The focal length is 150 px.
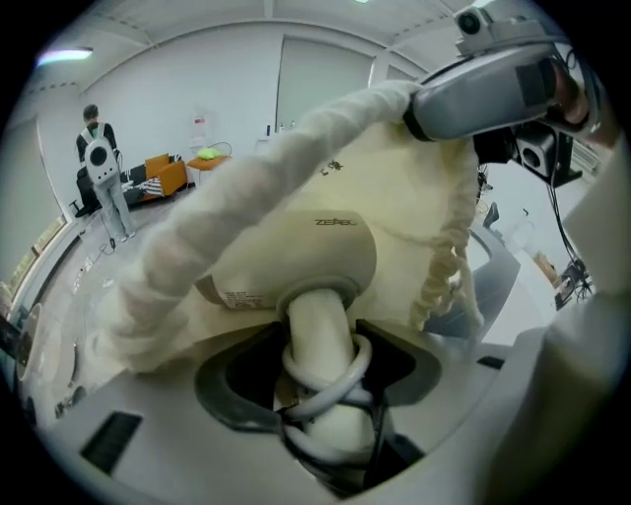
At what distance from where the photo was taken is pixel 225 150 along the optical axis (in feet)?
6.255

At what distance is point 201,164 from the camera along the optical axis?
1.372 metres

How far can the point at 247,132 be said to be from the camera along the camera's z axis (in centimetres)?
183.8

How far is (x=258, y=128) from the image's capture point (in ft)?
6.063

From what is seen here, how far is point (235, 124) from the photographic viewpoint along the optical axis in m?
1.695

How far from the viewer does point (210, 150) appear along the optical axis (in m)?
1.429

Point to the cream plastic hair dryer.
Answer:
(295, 247)
